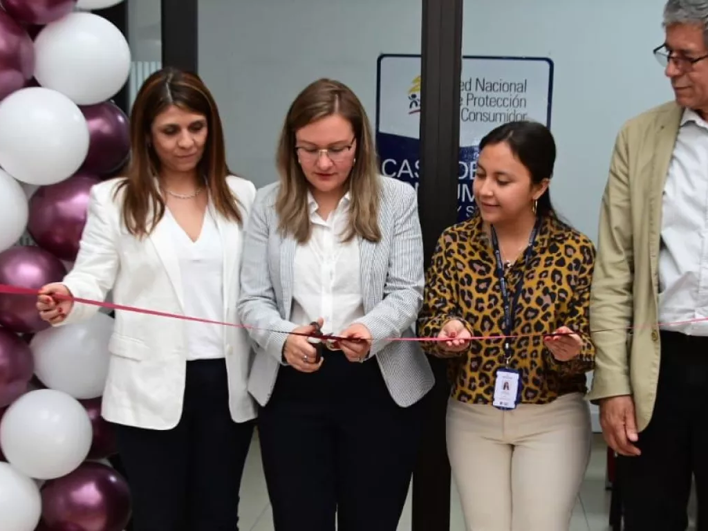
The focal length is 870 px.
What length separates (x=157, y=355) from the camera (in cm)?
211

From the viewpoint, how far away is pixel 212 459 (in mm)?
2149

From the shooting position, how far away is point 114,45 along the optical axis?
2.39 meters

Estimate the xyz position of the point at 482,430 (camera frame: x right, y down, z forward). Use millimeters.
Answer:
(304, 390, 2058)

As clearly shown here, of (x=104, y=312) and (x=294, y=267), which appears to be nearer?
(x=294, y=267)

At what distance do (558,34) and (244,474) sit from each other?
8.76 feet

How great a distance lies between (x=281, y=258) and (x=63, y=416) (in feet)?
2.60

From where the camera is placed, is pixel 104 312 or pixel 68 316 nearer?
pixel 68 316

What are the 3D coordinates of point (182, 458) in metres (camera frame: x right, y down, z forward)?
(-0.41, 0.47, 2.14)

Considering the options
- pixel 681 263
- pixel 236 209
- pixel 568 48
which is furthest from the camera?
pixel 568 48

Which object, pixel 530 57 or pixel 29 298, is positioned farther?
pixel 530 57

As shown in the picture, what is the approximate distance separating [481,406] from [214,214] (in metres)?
0.81

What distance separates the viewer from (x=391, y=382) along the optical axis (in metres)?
2.07

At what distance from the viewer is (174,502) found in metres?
2.13

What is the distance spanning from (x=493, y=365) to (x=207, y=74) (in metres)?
3.07

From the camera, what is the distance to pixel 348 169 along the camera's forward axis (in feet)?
6.85

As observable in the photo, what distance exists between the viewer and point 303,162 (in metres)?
2.06

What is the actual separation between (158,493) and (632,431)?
3.67ft

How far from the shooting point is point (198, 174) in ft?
7.40

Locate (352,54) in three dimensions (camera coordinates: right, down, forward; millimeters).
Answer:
(-8, -1097, 4565)

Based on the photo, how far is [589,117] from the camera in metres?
4.48

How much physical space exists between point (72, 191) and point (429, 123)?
40.0 inches

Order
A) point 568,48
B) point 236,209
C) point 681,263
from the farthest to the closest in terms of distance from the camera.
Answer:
point 568,48 → point 236,209 → point 681,263
